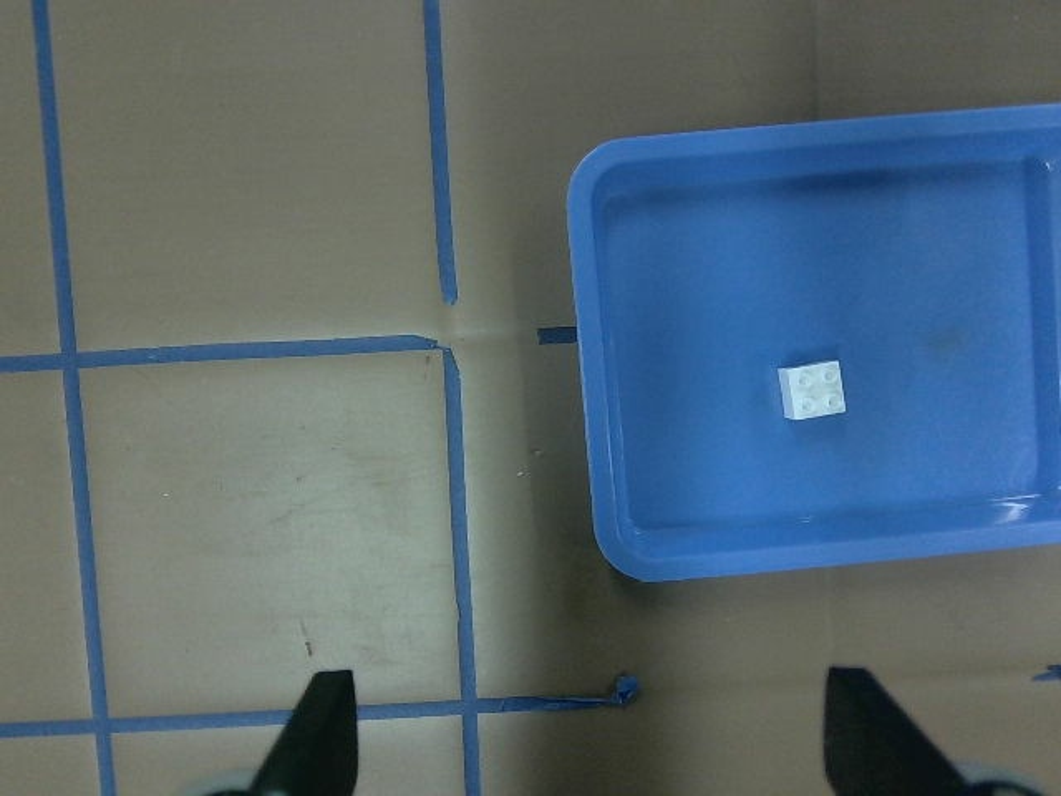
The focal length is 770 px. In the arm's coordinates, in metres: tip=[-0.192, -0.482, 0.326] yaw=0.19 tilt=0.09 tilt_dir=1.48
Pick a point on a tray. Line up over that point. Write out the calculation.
Tray: at (698, 249)
Going straight down, the gripper lands at: (545, 476)
Offset right in the picture ~ 0.100 m
Offset up in the picture ~ 0.144 m
Picture right, in the arm's axes = (cos(yaw), sin(yaw)) = (cos(0.19), sin(0.19)) = (0.982, 0.189)
Picture up, in the arm's axes = (-sin(yaw), cos(yaw)) = (-0.189, 0.982)
Move = offset right * picture right + offset up * picture up = 0.100 * (0.982, 0.189) + 0.144 * (-0.189, 0.982) = (0.071, 0.160) m
Goal = tip + move = (-0.192, -0.482) + (0.071, 0.160) = (-0.121, -0.322) m
Length of the move = sqrt(0.071**2 + 0.160**2) = 0.175 m
Lined up before the move (within 0.02 m)? 0.175 >= 0.02, so no
